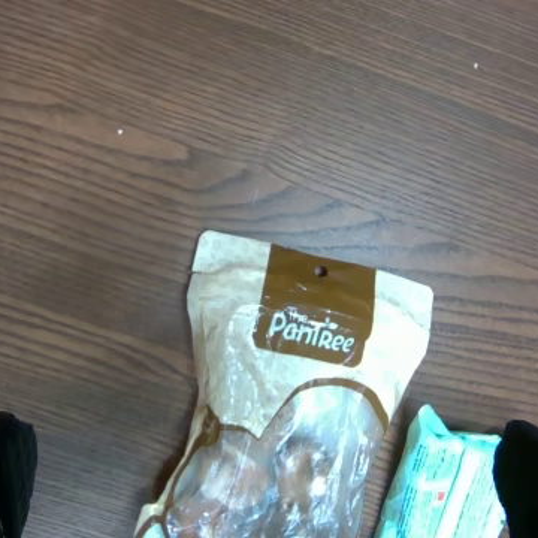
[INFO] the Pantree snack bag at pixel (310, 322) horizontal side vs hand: right
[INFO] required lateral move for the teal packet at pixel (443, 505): right
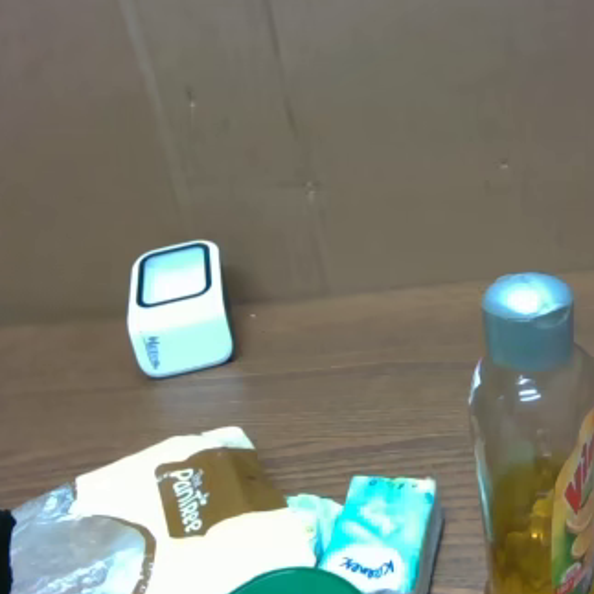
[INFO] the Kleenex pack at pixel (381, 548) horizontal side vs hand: right
